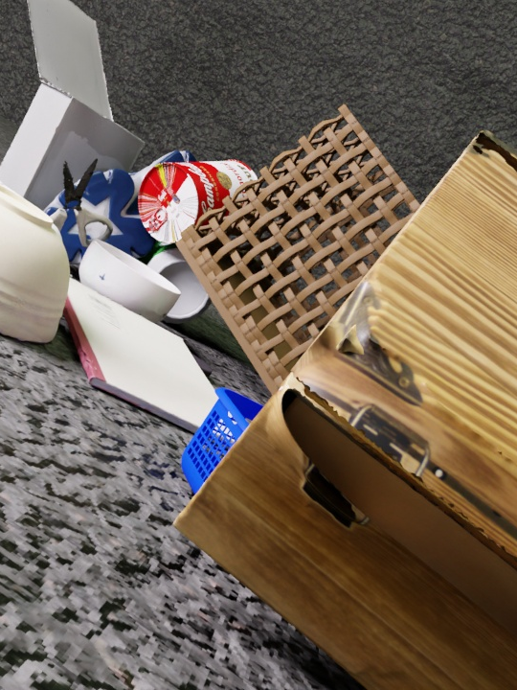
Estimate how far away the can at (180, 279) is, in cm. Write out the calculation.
Edges: (164, 248), (187, 319)
Physical span ≈ 8.9 cm
Apparent span = √((187 - 164)² + (319 - 248)²) = 75 px
Focal length ≈ 880 px
Distance from the camera = focal length · physical span / apparent span = 880 · 8.9 / 75 = 104.4 cm
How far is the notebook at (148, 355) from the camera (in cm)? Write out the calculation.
Edges: (64, 316), (215, 398)
Physical span ≈ 14.0 cm
Apparent span = √((215 - 64)² + (398 - 316)²) = 172 px
Distance from the camera = focal length · physical span / apparent span = 880 · 14.0 / 172 = 71.6 cm
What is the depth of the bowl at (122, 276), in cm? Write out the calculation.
Edges: (82, 256), (173, 306)
Physical span ≈ 10.4 cm
Apparent span = √((173 - 82)² + (306 - 256)²) = 104 px
Distance from the camera = focal length · physical span / apparent span = 880 · 10.4 / 104 = 88.0 cm
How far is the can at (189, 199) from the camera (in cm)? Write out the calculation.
Edges: (149, 234), (241, 162)
Physical span ≈ 13.1 cm
Apparent span = √((241 - 149)² + (234 - 162)²) = 117 px
Distance from the camera = focal length · physical span / apparent span = 880 · 13.1 / 117 = 98.5 cm
